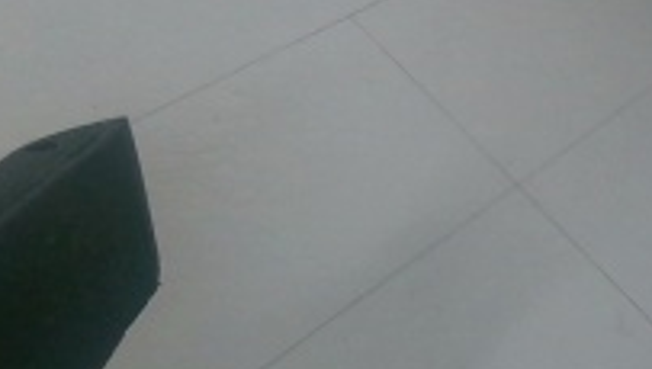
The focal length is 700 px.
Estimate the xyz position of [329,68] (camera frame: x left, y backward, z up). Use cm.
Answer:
(-0.2, -25.4, 4.1)

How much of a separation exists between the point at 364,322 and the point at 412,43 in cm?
11.1

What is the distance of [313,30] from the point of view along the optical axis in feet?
0.865

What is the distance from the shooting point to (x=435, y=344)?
20.0 cm

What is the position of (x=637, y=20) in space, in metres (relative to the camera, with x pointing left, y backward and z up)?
(-0.127, -0.270, 0.068)

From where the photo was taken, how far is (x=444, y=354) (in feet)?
0.651

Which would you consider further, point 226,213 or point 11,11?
point 11,11

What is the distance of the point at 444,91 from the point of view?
0.818ft

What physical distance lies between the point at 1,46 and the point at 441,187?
15.5 cm

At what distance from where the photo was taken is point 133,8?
0.876 feet

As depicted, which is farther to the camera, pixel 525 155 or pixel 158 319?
pixel 525 155

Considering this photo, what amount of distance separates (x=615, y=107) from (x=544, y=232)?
0.063m

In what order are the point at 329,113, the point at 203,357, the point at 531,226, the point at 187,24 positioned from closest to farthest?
the point at 203,357 → the point at 531,226 → the point at 329,113 → the point at 187,24

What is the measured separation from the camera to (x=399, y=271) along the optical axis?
0.697 feet

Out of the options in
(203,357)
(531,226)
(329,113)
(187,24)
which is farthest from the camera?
(187,24)

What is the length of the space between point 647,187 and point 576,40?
6.9 centimetres

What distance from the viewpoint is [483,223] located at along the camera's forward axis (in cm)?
22.1

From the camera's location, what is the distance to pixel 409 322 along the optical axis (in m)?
0.204

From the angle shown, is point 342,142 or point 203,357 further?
point 342,142

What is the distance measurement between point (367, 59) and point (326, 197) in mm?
60

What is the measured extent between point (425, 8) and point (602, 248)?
0.117 meters

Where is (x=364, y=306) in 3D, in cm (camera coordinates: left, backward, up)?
(-1.2, -20.7, -3.6)

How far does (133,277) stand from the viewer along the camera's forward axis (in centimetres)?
8.5
